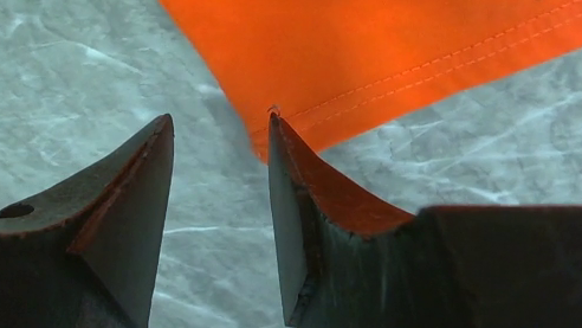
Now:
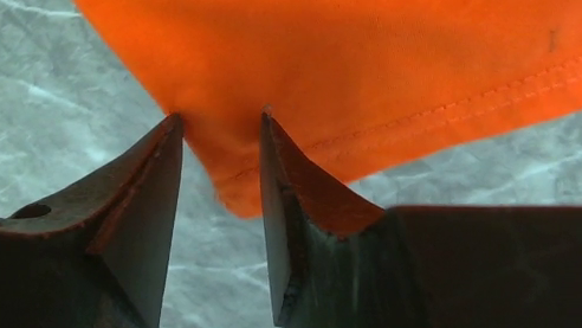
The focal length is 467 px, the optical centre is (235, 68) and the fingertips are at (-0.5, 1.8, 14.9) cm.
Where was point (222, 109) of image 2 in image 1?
[259, 63]
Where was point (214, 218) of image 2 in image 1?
[247, 175]
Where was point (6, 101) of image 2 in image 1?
[65, 64]
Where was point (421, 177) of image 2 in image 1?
[432, 125]
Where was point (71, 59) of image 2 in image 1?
[126, 22]
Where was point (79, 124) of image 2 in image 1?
[129, 85]
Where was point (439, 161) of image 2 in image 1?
[447, 109]
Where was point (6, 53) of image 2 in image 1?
[69, 18]
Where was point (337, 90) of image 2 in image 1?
[358, 41]
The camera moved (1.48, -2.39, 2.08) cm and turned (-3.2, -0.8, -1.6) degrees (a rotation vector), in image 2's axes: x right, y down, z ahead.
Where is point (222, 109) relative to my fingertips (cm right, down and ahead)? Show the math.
Match in image 1: (259, 63)
Lens distortion: small
Without the rotation = (259, 63) rotated by (3.2, 0.8, 1.6) degrees = (266, 38)
Parallax in y = 38 - 109 = -71 px
Pixels from centre = 38 - 68 = -30 px
Depth = (focal length · move down - pixels from centre · move ahead) / parallax = (467 · (-2.39) - (-30) · 2.08) / (-71) = (-1116.13 - (-62.4)) / (-71) = -1053.73 / (-71) = 14.8 cm
Right of the camera = (x - centre x) · depth / focal length = (222 - 235) · 14.8 / 467 = -0.4 cm
Down from the camera = (y - centre y) · depth / focal length = (109 - 68) · 14.8 / 467 = 1.3 cm
Offset = (right, down, depth) - fingertips = (-0.4, 1.3, 14.8) - (-0.5, 1.8, 14.9) = (0.1, -0.5, -0.1) cm
Between the fingers? yes
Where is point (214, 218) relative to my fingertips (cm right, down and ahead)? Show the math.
Match in image 1: (247, 175)
Lens distortion: small
Without the rotation = (247, 175) rotated by (3.2, 0.8, 1.6) degrees = (251, 148)
Parallax in y = 148 - 218 = -70 px
Pixels from centre = 148 - 68 = 80 px
Depth = (focal length · move down - pixels from centre · move ahead) / parallax = (467 · (-2.39) - 80 · 2.08) / (-70) = (-1116.13 - 166.4) / (-70) = -1282.53 / (-70) = 18.3 cm
Right of the camera = (x - centre x) · depth / focal length = (214 - 235) · 18.3 / 467 = -0.8 cm
Down from the camera = (y - centre y) · depth / focal length = (218 - 68) · 18.3 / 467 = 5.9 cm
Offset = (right, down, depth) - fingertips = (-0.8, 5.9, 18.3) - (-0.5, 1.8, 14.9) = (-0.3, 4.1, 3.4) cm
Between the fingers? no
